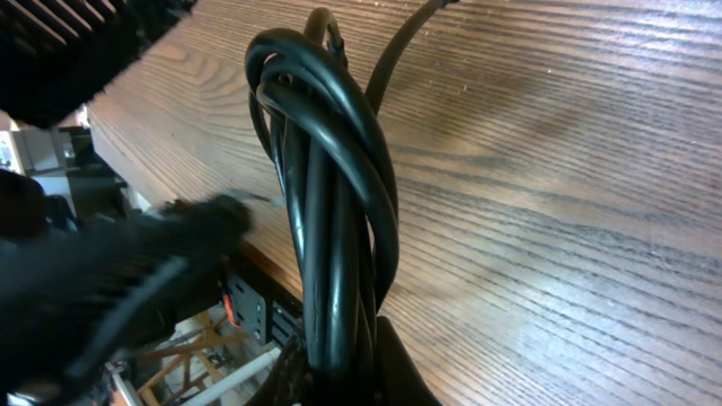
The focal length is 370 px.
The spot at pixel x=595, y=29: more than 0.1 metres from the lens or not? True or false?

true

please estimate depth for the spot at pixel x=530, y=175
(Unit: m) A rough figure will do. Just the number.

0.19

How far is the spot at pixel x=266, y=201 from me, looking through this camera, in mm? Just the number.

365

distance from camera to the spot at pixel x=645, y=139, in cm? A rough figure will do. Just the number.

15

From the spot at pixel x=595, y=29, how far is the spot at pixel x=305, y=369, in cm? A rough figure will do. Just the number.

18

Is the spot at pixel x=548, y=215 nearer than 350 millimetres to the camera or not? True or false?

true

